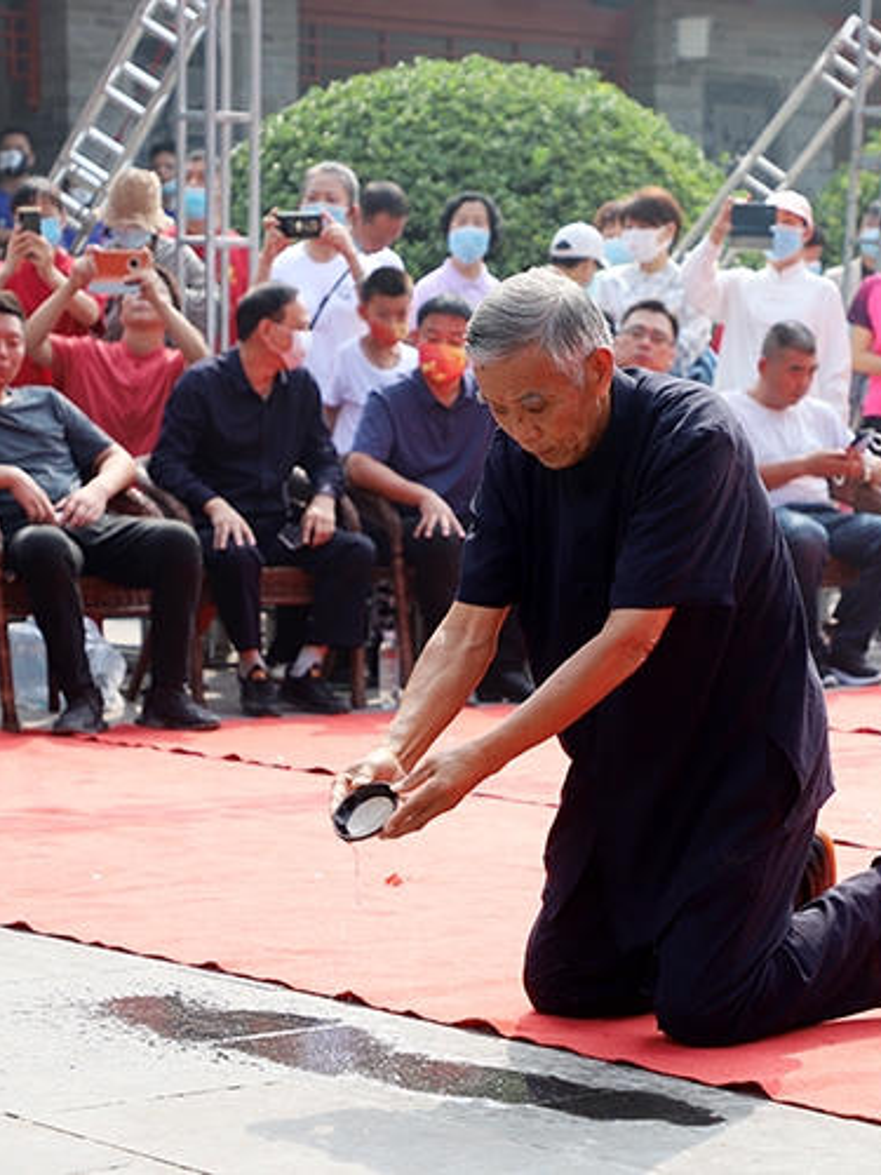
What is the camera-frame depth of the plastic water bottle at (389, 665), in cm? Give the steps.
Edge pixels: (389, 629), (389, 709)
Physical size across the view ≈ 30.2 cm
Size in pixels = 709 − 629 = 80 px
Focal length ≈ 2630 px
Distance = focal length × physical size ÷ size in pixels = 2630 × 30.2 ÷ 80 = 992.8 cm
